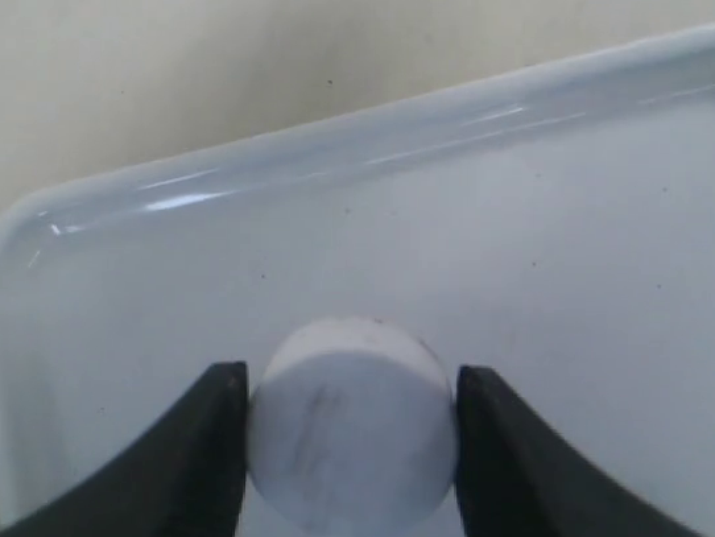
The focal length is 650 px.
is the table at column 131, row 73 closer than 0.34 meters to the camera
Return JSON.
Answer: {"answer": true}
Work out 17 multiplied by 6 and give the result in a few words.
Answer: One hundred and two
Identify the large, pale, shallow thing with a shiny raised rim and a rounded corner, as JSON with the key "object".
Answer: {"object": "tray"}
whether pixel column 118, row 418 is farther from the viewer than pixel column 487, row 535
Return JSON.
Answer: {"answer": true}
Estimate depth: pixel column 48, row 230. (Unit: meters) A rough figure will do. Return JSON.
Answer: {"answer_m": 0.20}
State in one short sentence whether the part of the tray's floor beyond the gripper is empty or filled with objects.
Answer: The visible part of the tray's floor beyond the gripper is empty.
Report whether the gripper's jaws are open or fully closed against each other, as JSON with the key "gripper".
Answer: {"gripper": "open"}
